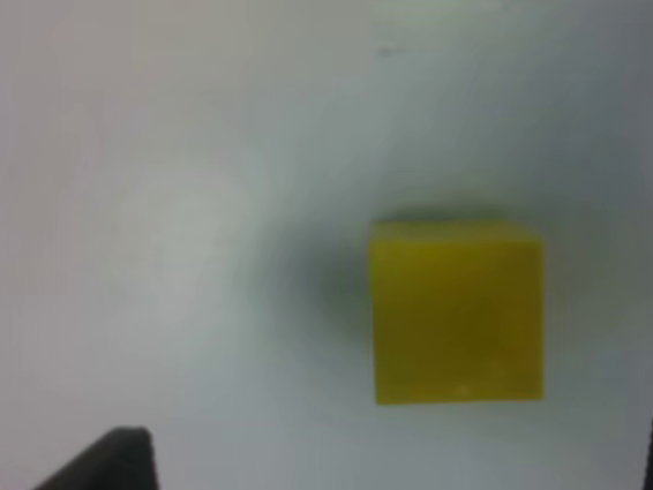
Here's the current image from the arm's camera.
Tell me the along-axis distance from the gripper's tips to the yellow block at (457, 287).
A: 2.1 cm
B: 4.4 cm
B: 4.4 cm
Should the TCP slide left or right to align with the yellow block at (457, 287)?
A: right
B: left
A: right
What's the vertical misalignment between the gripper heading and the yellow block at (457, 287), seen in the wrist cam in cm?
Up by 1.1 cm
